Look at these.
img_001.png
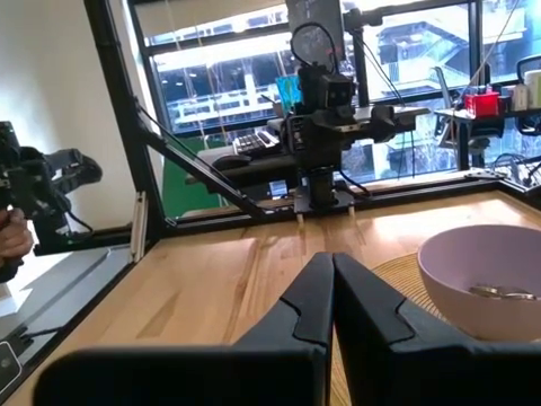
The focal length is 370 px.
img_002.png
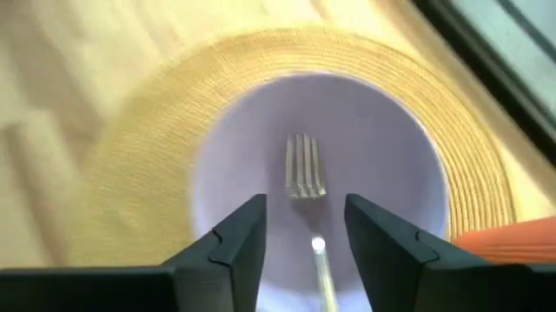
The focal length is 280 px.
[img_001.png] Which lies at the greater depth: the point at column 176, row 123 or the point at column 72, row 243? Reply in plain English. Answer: I think the point at column 176, row 123.
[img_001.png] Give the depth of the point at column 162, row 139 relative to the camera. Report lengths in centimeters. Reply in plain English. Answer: Approximately 74.4 centimetres.
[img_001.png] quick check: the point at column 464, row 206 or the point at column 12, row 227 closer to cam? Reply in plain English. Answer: Pretty sure it's the point at column 12, row 227.
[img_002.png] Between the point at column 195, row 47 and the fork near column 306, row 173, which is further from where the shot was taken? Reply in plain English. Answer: Farther: the point at column 195, row 47
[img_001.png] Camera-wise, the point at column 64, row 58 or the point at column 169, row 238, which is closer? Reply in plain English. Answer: The nearer one is the point at column 169, row 238.
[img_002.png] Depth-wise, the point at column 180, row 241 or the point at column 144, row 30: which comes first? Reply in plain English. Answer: I'd say the point at column 180, row 241.
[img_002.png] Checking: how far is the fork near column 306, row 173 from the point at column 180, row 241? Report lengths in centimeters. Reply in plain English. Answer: Best guess: 10.5 centimetres.
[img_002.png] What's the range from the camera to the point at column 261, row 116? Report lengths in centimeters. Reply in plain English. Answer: 17.5 centimetres from the camera.
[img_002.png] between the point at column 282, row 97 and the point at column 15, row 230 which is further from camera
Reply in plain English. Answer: My answer is the point at column 15, row 230.
